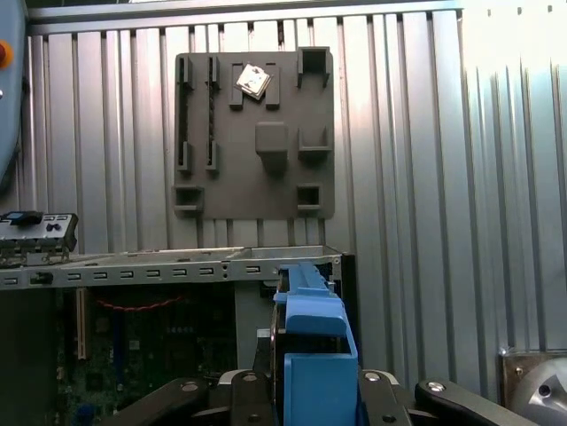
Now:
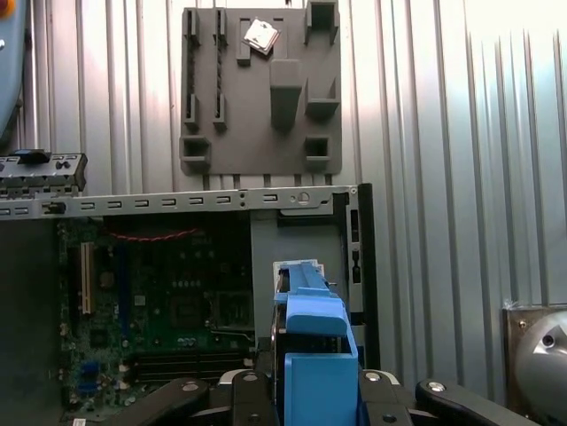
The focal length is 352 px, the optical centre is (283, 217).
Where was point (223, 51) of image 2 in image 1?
[216, 96]
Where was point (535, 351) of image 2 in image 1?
[531, 400]
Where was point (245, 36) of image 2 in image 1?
[238, 82]
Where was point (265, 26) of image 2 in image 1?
[257, 71]
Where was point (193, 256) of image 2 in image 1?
[186, 301]
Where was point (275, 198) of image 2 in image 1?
[258, 269]
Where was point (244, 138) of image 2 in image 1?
[237, 182]
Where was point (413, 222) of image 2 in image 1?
[407, 265]
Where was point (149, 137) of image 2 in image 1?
[143, 181]
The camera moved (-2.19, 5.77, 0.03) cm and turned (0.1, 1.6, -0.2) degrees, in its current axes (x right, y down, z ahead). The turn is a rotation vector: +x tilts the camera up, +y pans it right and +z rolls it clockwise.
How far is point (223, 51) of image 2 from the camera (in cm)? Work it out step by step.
Match in image 1: (216, 96)
Lens distortion: small
With the camera's turn undone = (216, 96) rotated by (-0.1, -1.6, 0.2) degrees = (206, 96)
Shift in y = 96 - 51 = 45 px
Pixels from centre = 96 - 217 = -121 px
Depth = (focal length * move down - pixels from centre * move ahead) / shift = (352 * 5.77 - (-121) * 0.03) / 45 = (2031.04 - (-3.63)) / 45 = 2034.67 / 45 = 45.2 cm
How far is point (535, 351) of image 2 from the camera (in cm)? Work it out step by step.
Match in image 1: (531, 400)
Lens distortion: small
With the camera's turn undone = (531, 400) rotated by (-0.1, -1.6, 0.2) degrees = (516, 398)
Shift in y = 398 - 351 = 47 px
Pixels from centre = 398 - 217 = 181 px
Depth = (focal length * move down - pixels from centre * move ahead) / shift = (352 * 5.77 - 181 * 0.03) / 47 = (2031.04 - 5.43) / 47 = 2025.61 / 47 = 43.1 cm
